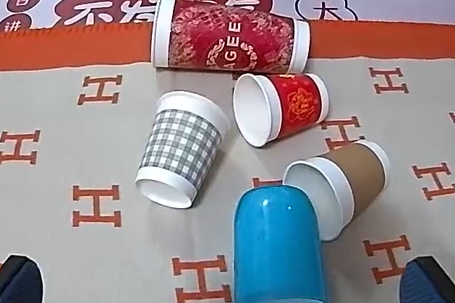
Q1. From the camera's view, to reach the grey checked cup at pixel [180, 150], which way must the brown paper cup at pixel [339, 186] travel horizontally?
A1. Left

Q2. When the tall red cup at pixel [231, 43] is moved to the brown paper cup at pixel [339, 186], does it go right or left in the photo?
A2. Right

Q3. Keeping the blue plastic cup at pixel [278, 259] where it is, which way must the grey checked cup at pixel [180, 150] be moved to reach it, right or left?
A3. Right

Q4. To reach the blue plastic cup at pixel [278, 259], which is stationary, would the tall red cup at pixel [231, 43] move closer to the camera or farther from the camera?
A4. Closer

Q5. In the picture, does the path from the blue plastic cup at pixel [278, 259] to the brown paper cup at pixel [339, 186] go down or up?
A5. Up

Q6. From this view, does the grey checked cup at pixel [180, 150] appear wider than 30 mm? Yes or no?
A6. Yes

